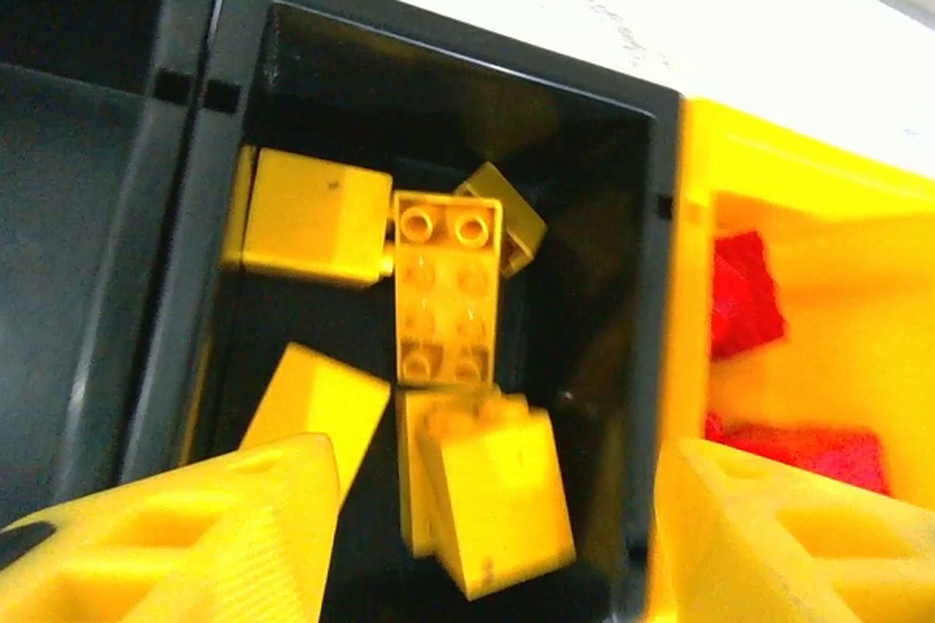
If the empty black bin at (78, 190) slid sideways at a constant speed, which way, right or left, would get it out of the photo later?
right

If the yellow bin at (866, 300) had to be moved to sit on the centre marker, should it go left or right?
left

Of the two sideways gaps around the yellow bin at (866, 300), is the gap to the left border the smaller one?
no

